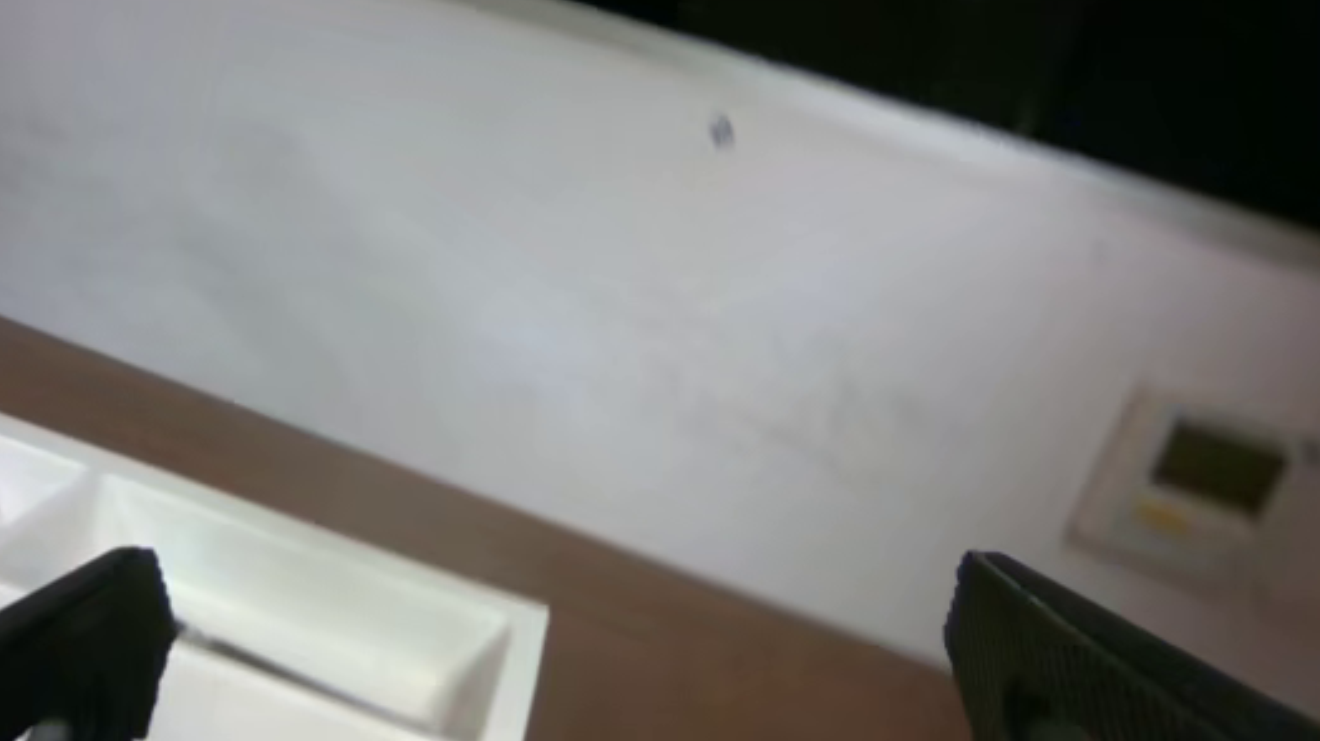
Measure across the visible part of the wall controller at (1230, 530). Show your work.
Physical size ~ 13.2 cm
Edges: (1211, 594), (1263, 422)
Size in the image = sqrt((1263 - 1211)**2 + (594 - 422)**2) = 180 px
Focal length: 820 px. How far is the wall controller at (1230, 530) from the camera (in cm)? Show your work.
Distance from the camera = focal length * physical size / size in the image = 820 * 13.2 / 180 = 60.1 cm
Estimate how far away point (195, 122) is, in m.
0.654
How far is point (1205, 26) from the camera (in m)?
0.573
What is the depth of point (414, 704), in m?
0.423
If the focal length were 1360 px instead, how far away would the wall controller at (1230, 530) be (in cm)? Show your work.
Distance from the camera = focal length * physical size / size in the image = 1360 * 13.2 / 180 = 99.7 cm
